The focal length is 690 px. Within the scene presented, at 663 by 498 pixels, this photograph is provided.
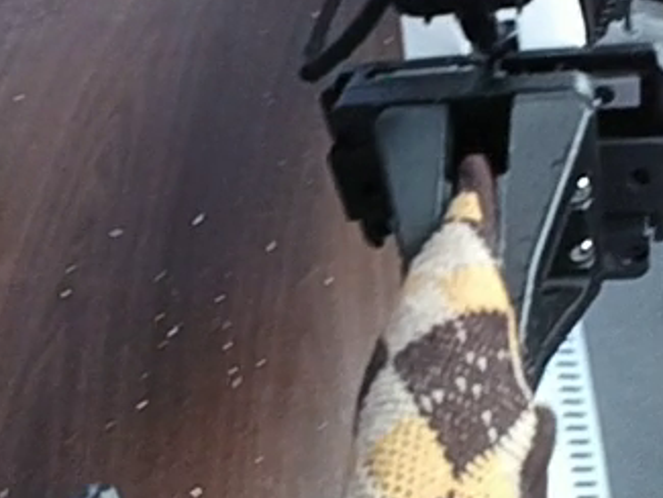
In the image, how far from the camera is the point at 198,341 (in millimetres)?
496

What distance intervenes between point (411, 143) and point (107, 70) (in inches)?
22.02

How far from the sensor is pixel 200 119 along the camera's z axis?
62.2 centimetres

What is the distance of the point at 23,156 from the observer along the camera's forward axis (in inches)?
22.56

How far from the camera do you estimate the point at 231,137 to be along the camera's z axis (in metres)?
0.615

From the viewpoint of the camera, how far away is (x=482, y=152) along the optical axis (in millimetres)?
176

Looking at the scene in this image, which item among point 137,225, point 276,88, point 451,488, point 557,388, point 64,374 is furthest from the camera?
point 276,88

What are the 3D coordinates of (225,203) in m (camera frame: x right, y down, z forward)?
(-0.089, -0.038, 0.571)

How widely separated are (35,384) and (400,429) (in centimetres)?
42.9

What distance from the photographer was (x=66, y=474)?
1.395ft

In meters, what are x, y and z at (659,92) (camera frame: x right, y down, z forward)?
(0.086, -0.040, 0.163)

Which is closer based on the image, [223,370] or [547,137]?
[547,137]

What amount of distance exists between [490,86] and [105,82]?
55.1cm

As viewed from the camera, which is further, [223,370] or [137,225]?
[137,225]

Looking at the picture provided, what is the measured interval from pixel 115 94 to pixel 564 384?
0.478 m

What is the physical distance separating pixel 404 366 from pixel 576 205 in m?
0.083

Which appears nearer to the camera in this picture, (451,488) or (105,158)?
(451,488)

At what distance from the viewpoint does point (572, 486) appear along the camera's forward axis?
453 mm

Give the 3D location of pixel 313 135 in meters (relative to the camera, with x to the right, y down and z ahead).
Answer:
(-0.017, -0.104, 0.626)

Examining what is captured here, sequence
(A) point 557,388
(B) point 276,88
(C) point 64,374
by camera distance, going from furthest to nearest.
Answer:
(B) point 276,88 > (A) point 557,388 > (C) point 64,374

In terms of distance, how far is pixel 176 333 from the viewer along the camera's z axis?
0.496 meters

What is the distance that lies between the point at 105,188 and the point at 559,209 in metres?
0.485

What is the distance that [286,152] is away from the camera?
612 mm
